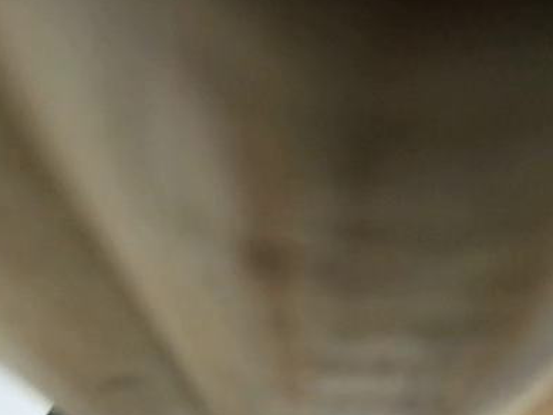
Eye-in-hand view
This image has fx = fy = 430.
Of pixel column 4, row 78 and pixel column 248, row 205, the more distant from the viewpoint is pixel column 4, row 78.
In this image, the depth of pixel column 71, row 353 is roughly 72 millimetres.
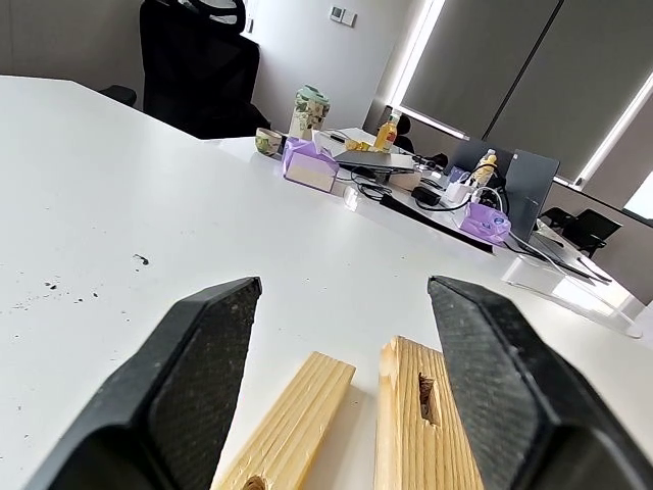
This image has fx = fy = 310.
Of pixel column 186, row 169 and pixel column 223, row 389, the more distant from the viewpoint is pixel column 186, row 169.
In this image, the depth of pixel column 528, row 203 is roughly 893 millimetres.
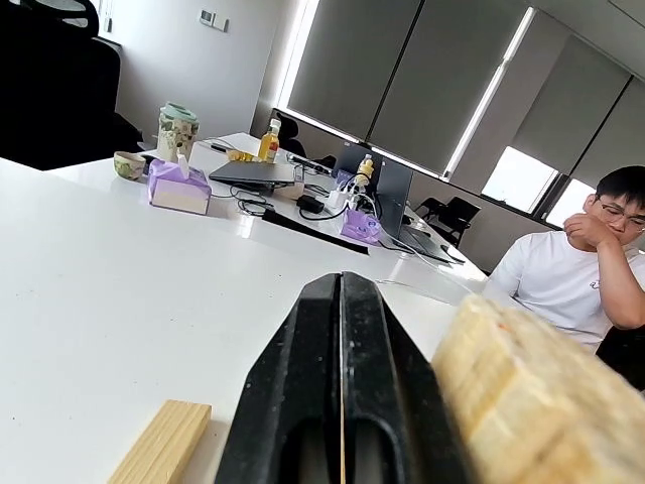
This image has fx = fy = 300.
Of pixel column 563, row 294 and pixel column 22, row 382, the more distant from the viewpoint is pixel column 563, row 294.
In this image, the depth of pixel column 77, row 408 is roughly 223 millimetres.
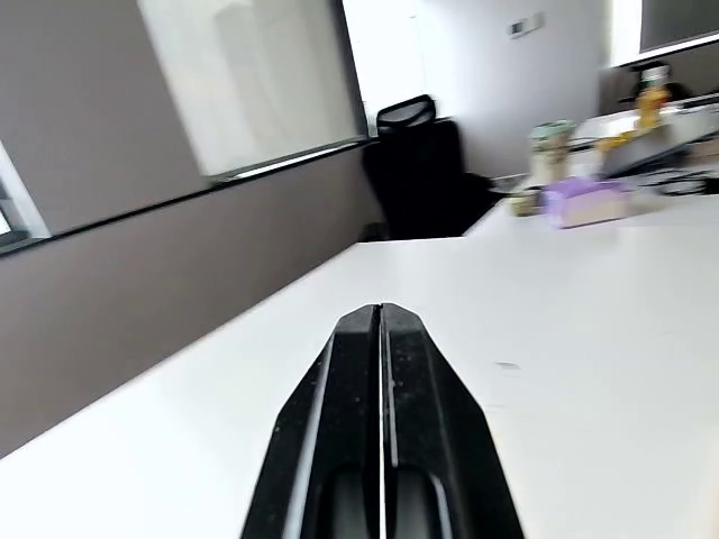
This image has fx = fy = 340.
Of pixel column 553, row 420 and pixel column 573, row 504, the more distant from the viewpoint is pixel column 553, row 420.
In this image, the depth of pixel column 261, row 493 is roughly 51 millimetres.
